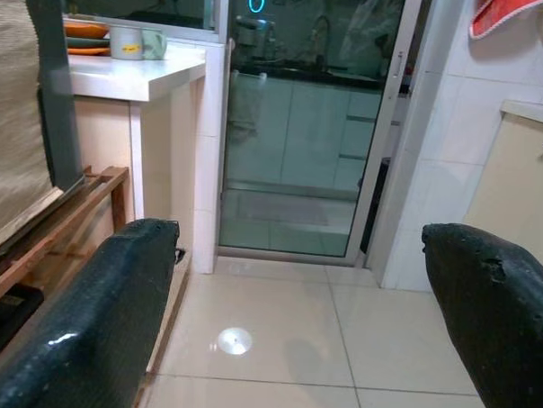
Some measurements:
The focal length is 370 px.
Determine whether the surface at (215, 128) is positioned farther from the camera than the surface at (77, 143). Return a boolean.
True
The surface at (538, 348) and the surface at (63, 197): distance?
539 mm
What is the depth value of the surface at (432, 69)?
1089 mm
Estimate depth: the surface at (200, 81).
1028 mm
